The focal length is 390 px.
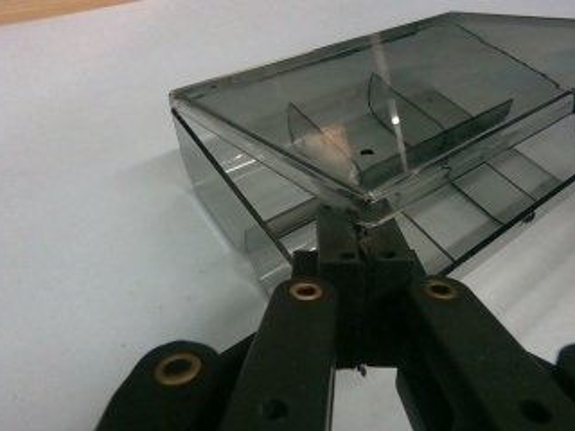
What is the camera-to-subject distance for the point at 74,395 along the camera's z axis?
138mm

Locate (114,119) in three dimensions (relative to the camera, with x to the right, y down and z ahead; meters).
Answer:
(-0.099, -0.055, 0.230)

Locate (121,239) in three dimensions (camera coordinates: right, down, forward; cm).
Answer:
(-7.4, 1.1, 17.9)

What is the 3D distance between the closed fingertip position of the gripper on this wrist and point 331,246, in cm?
3.2

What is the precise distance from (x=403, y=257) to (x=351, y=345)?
2.1 centimetres

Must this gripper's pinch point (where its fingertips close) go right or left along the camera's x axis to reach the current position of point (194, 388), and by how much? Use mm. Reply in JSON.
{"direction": "left", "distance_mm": 30}

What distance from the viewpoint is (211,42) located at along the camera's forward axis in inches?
11.32

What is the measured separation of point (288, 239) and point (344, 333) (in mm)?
102

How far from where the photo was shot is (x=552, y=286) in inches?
6.80

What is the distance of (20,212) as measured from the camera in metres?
0.186

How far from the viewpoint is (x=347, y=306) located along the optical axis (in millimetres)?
77

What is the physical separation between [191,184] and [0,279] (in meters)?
0.087

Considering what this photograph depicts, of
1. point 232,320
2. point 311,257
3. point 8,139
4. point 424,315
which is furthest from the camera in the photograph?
point 8,139

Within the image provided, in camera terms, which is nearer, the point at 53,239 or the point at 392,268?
the point at 392,268

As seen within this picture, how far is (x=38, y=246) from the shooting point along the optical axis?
175mm

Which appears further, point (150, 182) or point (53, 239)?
point (150, 182)

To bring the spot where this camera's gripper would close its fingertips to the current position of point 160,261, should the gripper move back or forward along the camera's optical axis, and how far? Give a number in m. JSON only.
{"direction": "forward", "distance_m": 0.060}

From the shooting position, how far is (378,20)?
32.7 centimetres

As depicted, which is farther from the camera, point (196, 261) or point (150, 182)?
point (150, 182)

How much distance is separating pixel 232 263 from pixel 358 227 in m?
0.095

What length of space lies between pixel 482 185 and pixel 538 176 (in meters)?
0.038

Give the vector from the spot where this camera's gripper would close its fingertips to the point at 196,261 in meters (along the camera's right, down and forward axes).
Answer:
(-0.056, 0.012, 0.061)

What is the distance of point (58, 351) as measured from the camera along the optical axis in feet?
0.484

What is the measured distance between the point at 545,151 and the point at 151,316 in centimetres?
23.7

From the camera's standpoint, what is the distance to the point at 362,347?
3.11 inches

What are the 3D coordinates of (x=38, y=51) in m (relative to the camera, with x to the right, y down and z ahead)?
(-0.164, -0.109, 0.267)

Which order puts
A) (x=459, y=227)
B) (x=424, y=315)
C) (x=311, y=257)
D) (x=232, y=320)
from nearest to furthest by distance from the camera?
(x=424, y=315) < (x=311, y=257) < (x=232, y=320) < (x=459, y=227)
